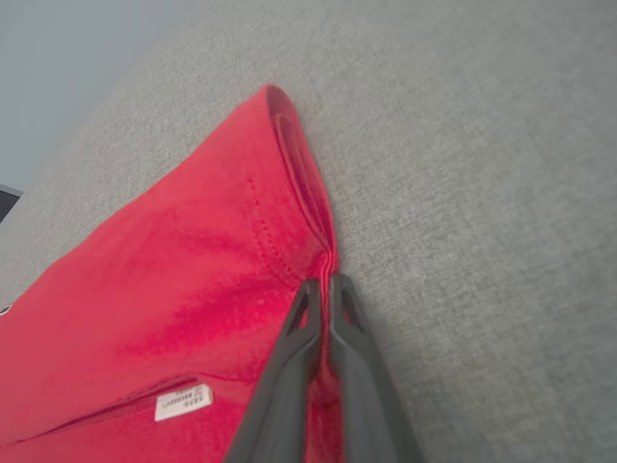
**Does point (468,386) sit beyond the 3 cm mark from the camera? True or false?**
True

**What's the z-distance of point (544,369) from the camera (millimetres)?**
Its depth is about 66 mm.

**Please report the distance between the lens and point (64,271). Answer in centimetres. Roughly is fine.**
The camera is 18 cm from point (64,271).

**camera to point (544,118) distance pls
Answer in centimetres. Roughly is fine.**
Roughly 8 cm from the viewpoint.

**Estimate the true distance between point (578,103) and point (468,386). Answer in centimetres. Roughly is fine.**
approx 8 cm

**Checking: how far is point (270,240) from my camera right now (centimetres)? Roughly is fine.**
10 cm or so.

